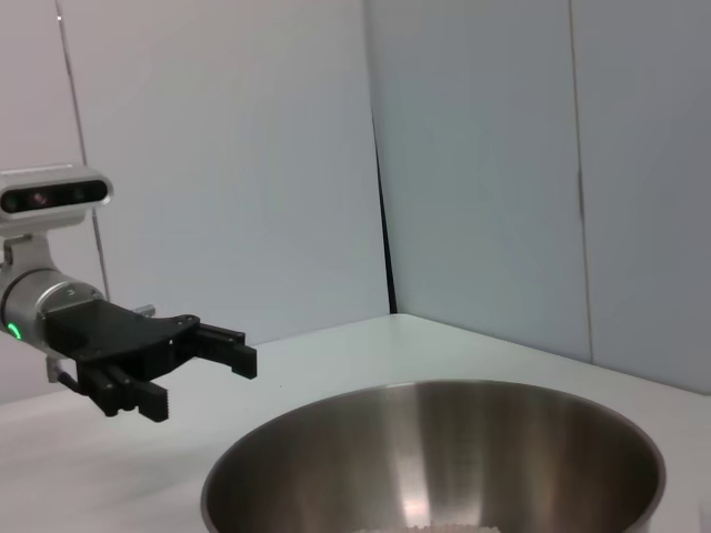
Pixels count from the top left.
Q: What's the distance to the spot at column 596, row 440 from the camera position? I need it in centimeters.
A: 36.8
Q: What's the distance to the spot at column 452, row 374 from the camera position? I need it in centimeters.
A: 74.0
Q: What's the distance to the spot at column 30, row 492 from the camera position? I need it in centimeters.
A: 55.8
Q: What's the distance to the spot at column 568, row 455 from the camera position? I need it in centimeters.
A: 38.4
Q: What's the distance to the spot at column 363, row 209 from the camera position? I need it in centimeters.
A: 102.0
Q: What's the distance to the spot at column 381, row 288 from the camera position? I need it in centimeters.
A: 105.1
